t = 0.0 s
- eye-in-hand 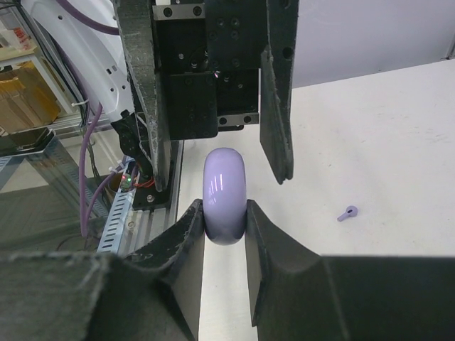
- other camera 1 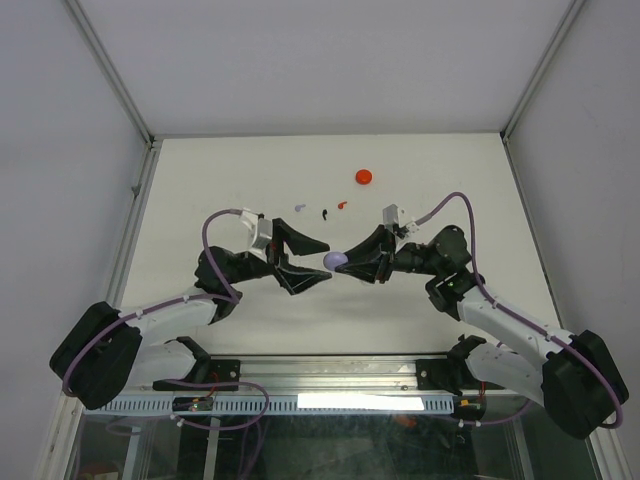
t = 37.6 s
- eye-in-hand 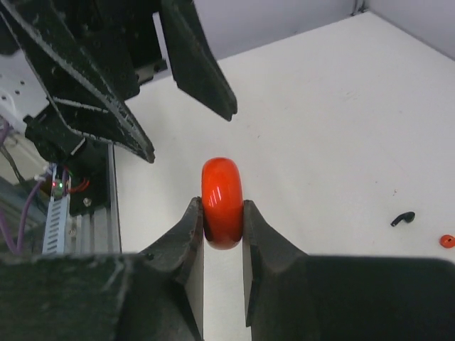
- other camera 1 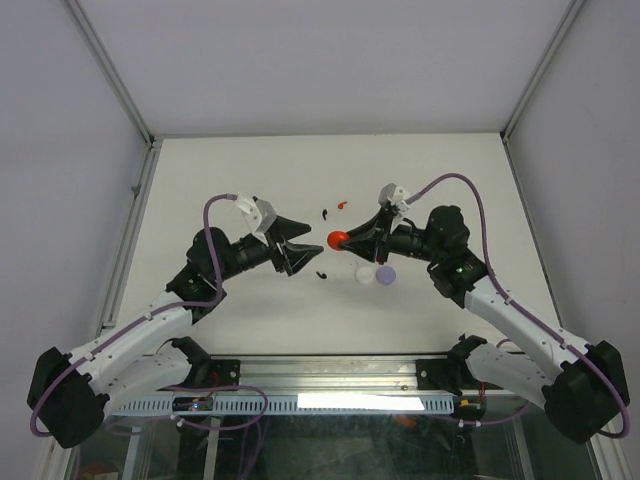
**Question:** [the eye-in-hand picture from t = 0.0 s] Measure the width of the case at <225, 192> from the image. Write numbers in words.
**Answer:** two centimetres

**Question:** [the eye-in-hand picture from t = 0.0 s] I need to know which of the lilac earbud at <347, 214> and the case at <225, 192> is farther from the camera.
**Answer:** the lilac earbud

